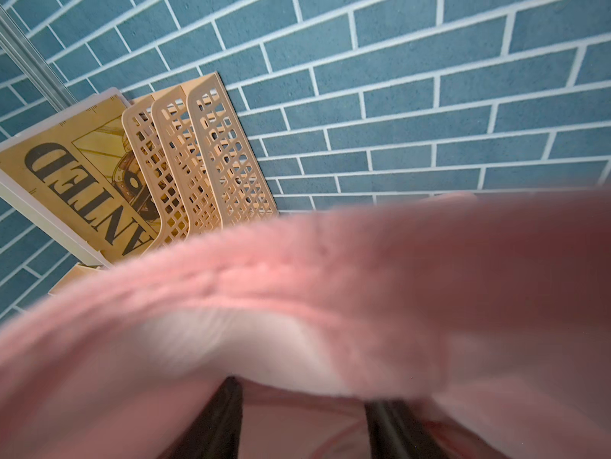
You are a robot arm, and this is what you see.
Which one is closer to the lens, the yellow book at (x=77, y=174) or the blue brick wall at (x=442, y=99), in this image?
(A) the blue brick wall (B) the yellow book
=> (A)
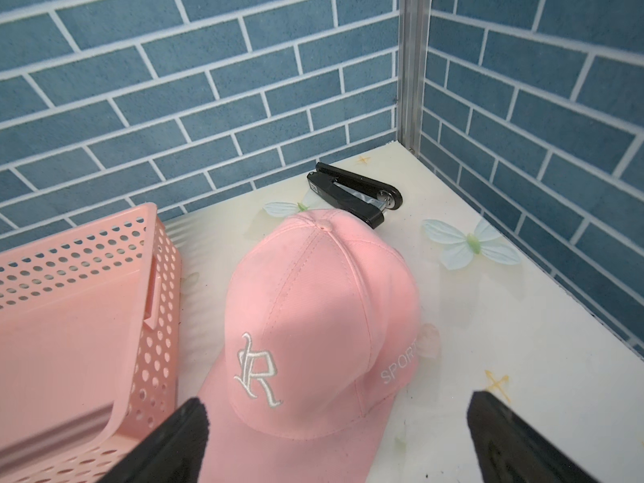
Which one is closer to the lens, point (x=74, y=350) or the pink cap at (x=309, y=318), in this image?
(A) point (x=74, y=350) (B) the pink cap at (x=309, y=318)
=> (B)
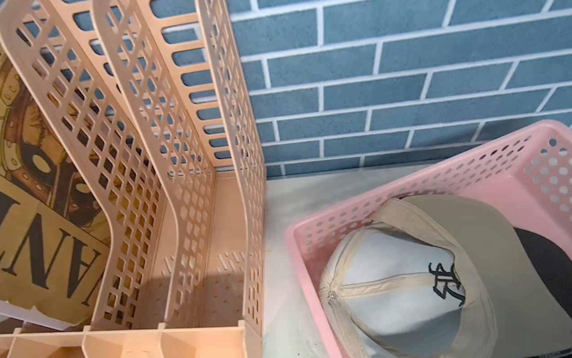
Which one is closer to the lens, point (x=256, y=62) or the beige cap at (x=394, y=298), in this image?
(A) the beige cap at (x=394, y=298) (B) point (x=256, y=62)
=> (A)
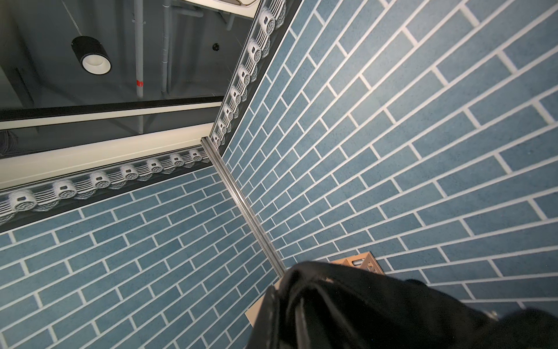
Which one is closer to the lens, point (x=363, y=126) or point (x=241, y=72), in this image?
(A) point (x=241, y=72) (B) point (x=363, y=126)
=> (B)
